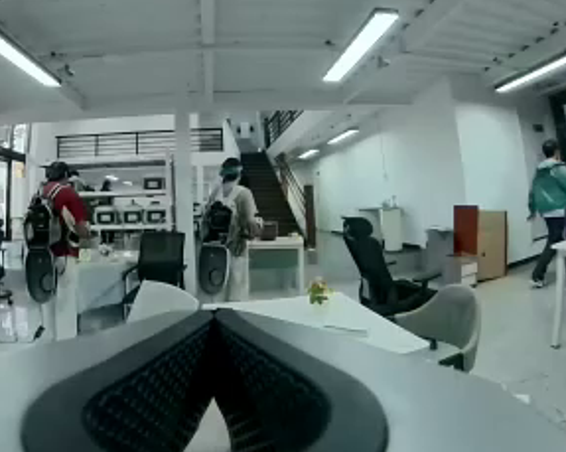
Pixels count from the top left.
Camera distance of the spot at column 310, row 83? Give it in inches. Roughly 164.5 inches
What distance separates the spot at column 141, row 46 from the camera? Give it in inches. Roughly 99.0 inches
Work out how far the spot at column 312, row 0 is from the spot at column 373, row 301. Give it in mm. Roughly 2595 millimetres
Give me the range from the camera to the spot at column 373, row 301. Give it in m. Roughly 2.475 metres
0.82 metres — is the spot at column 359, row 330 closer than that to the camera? No
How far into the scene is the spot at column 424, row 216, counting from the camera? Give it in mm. Roughly 4924 millimetres
